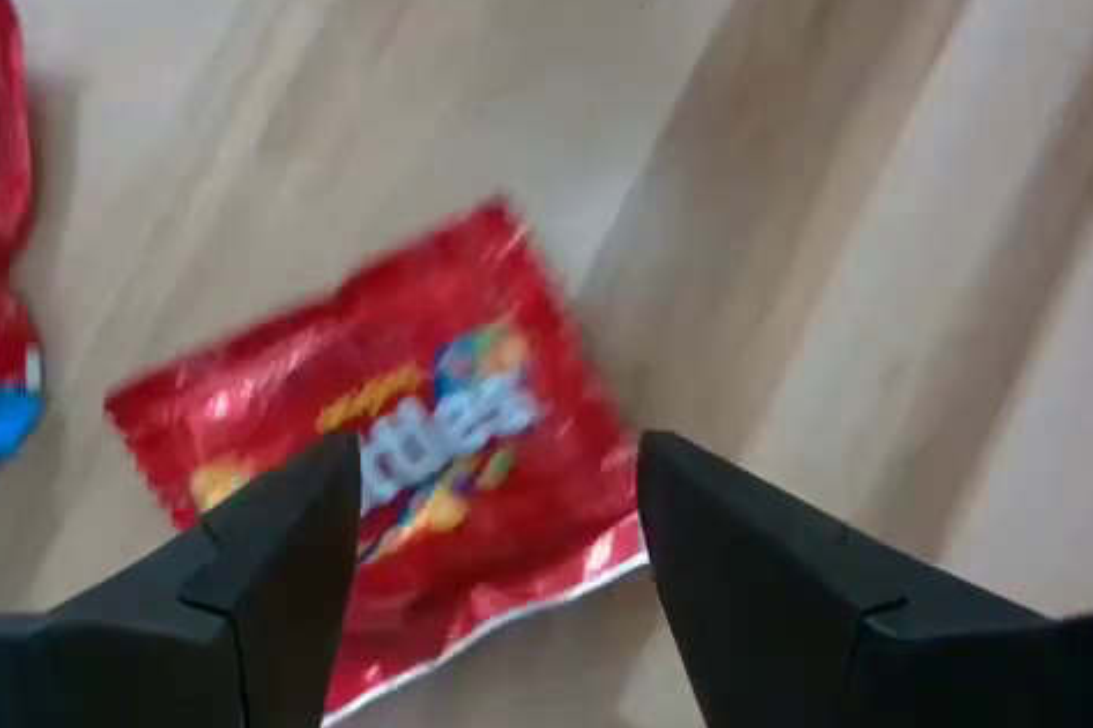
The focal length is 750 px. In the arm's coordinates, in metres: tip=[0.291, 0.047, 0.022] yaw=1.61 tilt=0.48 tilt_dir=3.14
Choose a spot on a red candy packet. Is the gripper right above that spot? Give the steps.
Red candy packet: at (387, 461)
Spot straight below the gripper: (493, 463)
Error right in the image ≈ -0.019 m
Error up in the image ≈ 0.001 m
Image right, in the arm's axes = (cos(yaw), sin(yaw)) = (cos(1.61), sin(1.61)) = (-0.039, 0.999)
Image up, in the arm's axes = (-sin(yaw), cos(yaw)) = (-0.999, -0.039)
Move = error right × image right + error up × image up = -0.019 × (-0.039, 0.999) + 0.001 × (-0.999, -0.039) = (0.000, -0.019) m
New position = tip + move = (0.291, 0.047) + (0.000, -0.019) = (0.291, 0.028) m
Length of the move = √(0.000² + (-0.019)²) = 0.019 m
Lined up (within 0.02 m)? 0.019 < 0.02, so yes
